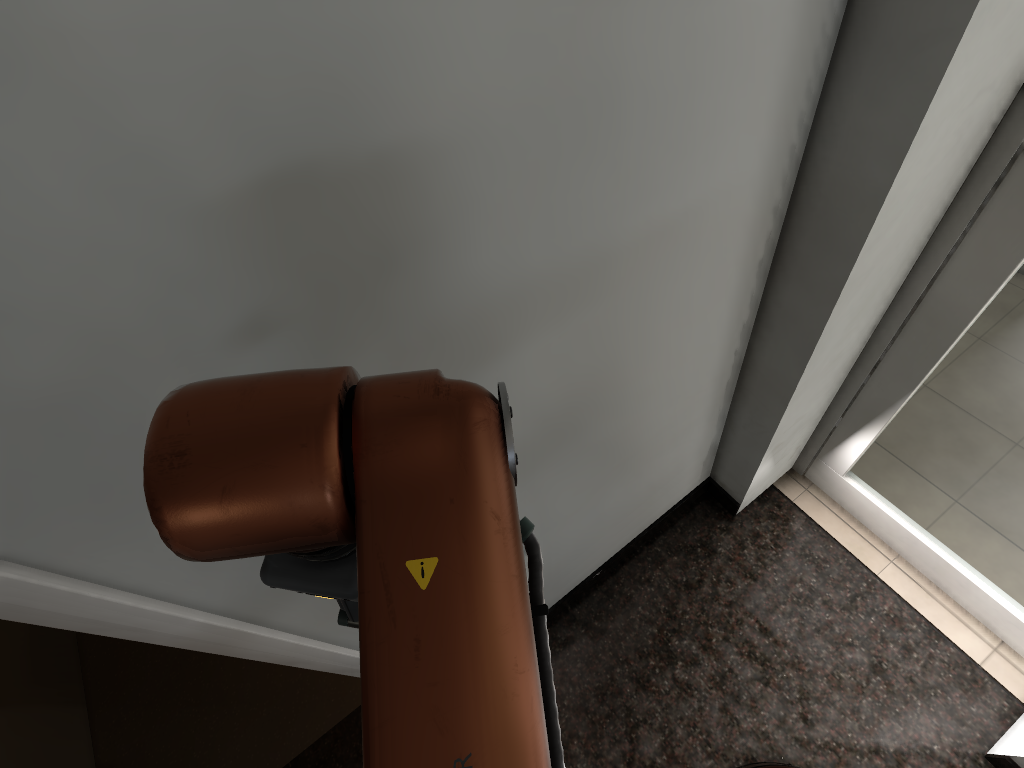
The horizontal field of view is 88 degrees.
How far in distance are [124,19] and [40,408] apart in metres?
0.26

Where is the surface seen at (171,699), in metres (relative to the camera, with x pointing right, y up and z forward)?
(-1.166, -1.081, 1.820)

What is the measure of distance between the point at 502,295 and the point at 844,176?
1.735 ft

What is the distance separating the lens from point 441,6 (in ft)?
1.18

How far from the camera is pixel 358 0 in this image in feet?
1.08

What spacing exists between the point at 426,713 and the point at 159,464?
12.7cm

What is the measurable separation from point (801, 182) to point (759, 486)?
44.54 inches

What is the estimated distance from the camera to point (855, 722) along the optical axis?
143.1 cm

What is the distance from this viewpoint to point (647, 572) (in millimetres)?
1734

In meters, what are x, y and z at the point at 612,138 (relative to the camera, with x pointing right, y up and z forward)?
(0.100, 0.244, 0.528)

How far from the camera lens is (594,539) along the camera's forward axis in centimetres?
144.1

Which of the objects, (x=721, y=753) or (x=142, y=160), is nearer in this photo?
(x=142, y=160)

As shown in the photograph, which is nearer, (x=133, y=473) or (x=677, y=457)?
(x=133, y=473)

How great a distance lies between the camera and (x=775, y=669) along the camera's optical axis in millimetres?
1528

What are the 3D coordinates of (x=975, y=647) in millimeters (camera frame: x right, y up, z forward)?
(1278, -727, 1465)

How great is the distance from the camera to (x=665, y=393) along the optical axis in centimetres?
105.5

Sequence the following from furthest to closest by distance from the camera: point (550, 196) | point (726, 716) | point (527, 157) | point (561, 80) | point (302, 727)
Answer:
point (302, 727)
point (726, 716)
point (550, 196)
point (527, 157)
point (561, 80)

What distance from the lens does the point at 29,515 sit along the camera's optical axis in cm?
42.2

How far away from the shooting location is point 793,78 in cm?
63.8

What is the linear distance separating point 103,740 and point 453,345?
2173mm

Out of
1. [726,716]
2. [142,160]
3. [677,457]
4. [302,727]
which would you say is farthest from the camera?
[302,727]

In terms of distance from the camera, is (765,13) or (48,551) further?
(765,13)

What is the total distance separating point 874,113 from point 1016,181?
0.35 m
